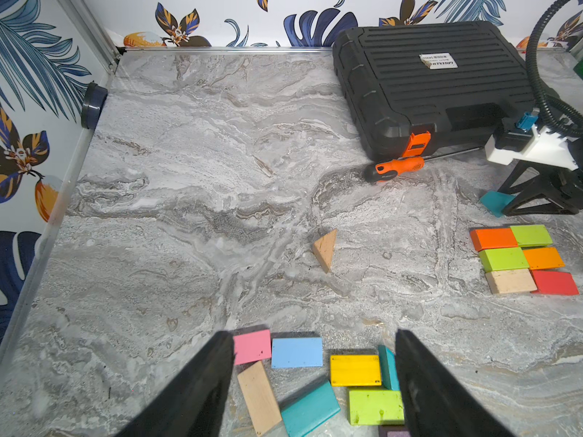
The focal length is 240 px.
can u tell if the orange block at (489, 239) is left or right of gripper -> right
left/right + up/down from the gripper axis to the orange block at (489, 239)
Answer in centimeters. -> right: 26.7 centimeters, down: 12.3 centimeters
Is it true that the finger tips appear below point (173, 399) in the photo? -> nope
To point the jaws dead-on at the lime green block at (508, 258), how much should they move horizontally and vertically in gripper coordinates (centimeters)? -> right: 28.6 centimeters, down: 14.0 centimeters
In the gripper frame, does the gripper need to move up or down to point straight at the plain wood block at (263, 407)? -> down
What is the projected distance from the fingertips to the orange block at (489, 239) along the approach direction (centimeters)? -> 25.0 centimeters
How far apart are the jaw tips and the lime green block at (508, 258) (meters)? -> 0.391 meters
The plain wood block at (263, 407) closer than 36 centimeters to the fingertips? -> yep
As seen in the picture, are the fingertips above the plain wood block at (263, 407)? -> yep
